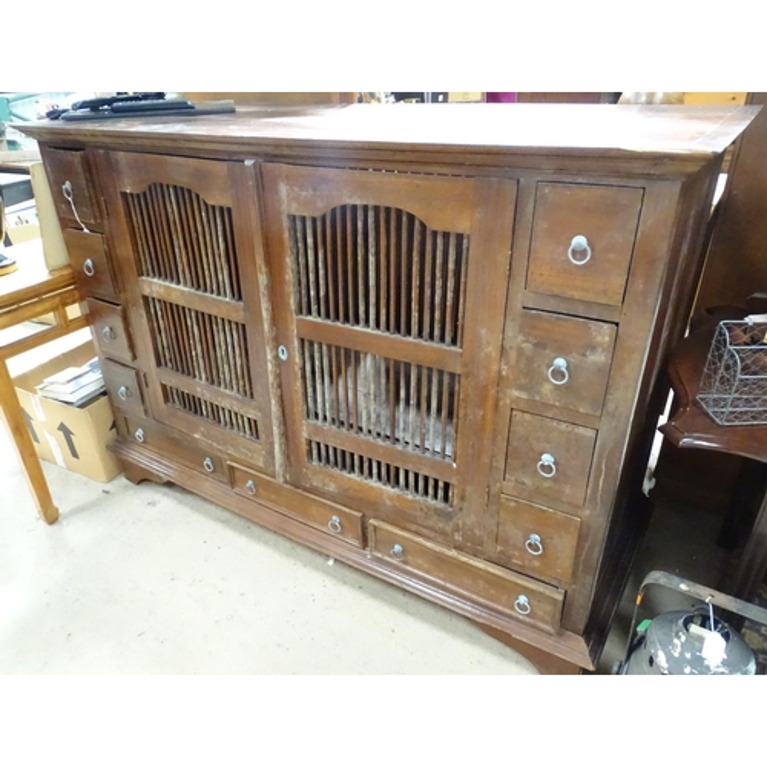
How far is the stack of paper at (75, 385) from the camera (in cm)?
184.4
